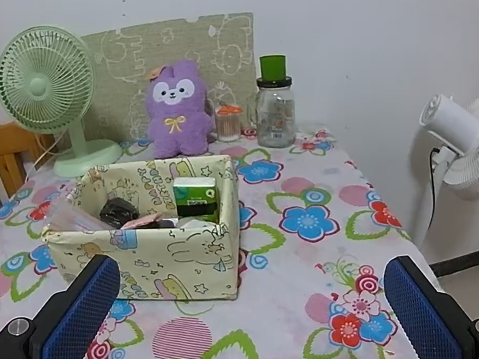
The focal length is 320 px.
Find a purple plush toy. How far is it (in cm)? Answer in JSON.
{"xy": [180, 123], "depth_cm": 64.0}
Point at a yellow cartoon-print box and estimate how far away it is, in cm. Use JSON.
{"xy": [165, 264], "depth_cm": 28.8}
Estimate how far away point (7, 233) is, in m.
0.428
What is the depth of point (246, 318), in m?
0.291
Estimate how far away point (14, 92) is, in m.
0.482
